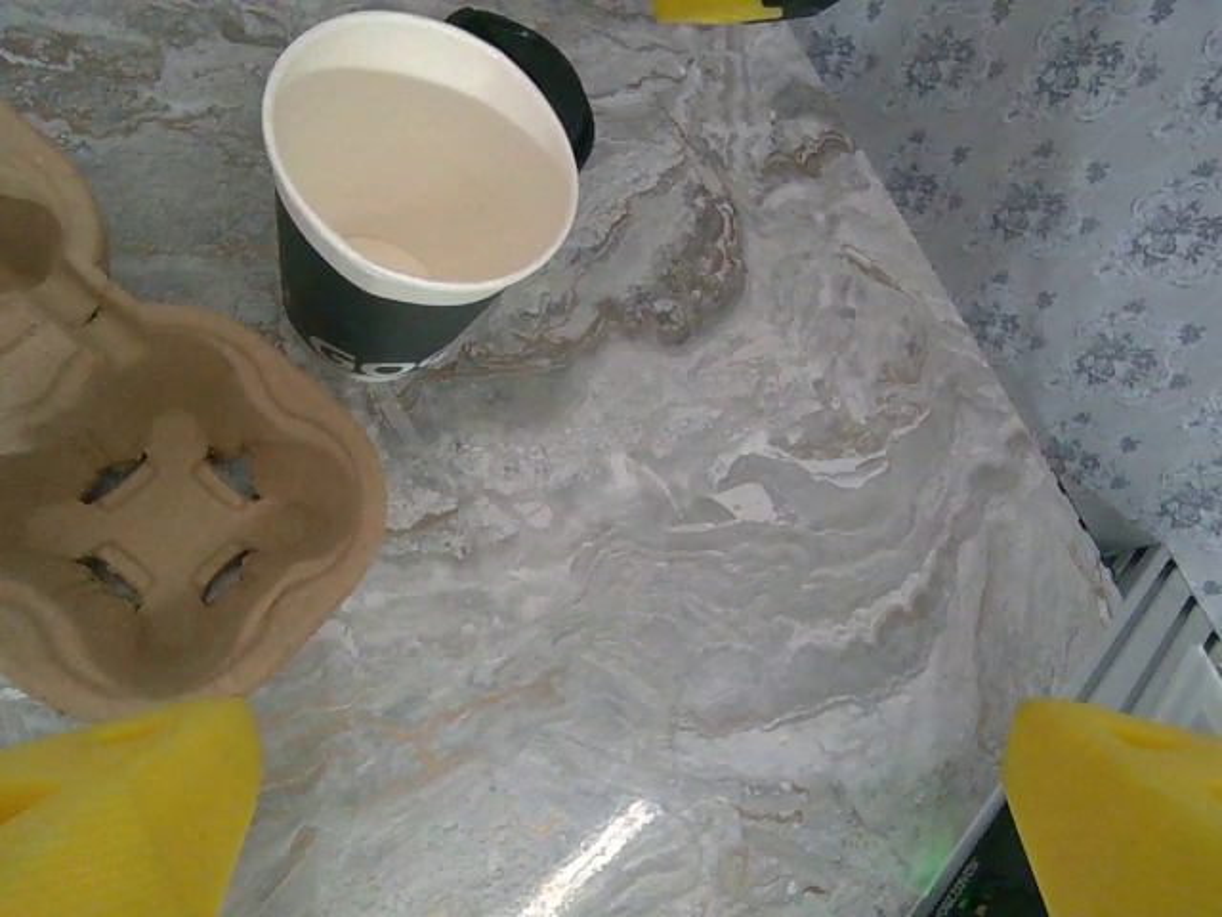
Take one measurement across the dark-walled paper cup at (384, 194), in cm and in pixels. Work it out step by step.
Real size ≈ 8.7 cm
Edges: (278, 207), (577, 172)
Size in the image = √((577 − 278)² + (207 − 172)²) = 301 px
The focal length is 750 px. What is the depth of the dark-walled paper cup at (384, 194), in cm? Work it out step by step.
Distance = focal length × real size ÷ size in the image = 750 × 8.7 ÷ 301 = 21.7 cm
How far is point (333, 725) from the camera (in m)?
0.258
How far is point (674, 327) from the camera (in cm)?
37.3
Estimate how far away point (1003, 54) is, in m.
0.464
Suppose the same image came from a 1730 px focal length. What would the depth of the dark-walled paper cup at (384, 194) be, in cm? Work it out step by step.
Distance = focal length × real size ÷ size in the image = 1730 × 8.7 ÷ 301 = 50.0 cm
